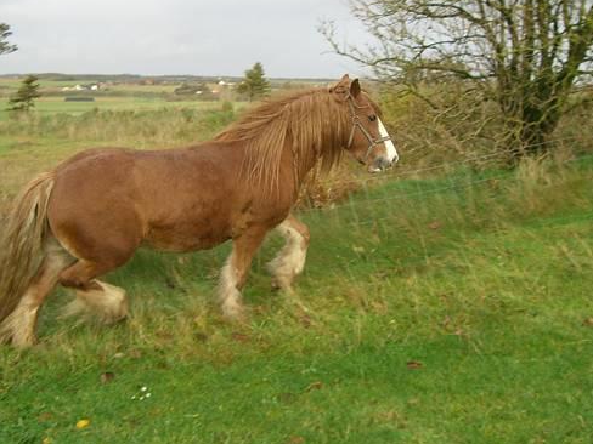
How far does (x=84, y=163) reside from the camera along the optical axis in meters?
5.39

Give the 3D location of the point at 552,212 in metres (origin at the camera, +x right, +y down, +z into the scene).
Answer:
(3.15, -0.12, 8.16)

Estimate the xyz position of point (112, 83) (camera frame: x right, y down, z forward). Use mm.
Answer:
(-13369, -10100, 46230)

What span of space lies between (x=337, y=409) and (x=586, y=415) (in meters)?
1.56

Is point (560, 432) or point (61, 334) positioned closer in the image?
point (560, 432)

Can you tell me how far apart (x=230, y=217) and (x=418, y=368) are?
213 cm

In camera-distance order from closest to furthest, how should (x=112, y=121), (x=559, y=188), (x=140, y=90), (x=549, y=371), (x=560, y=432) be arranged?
1. (x=560, y=432)
2. (x=549, y=371)
3. (x=559, y=188)
4. (x=112, y=121)
5. (x=140, y=90)

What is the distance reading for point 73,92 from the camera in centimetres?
4664

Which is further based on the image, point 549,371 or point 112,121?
point 112,121

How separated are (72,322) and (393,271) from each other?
321cm

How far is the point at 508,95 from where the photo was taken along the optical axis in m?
9.68

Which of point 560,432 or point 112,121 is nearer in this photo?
point 560,432

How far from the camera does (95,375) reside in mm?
4995

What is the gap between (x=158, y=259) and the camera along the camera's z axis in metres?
6.99

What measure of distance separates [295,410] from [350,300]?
1.83 m

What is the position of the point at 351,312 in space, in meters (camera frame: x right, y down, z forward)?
(0.49, 0.81, 5.87)

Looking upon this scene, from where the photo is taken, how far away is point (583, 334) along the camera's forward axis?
5.33 m

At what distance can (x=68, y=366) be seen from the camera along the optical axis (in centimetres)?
508

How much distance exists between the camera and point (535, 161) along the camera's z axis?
30.1 ft

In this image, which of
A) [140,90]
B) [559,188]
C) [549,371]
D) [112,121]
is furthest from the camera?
[140,90]

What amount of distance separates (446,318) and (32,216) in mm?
3623

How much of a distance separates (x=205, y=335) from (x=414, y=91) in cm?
568

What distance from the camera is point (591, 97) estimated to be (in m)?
9.67
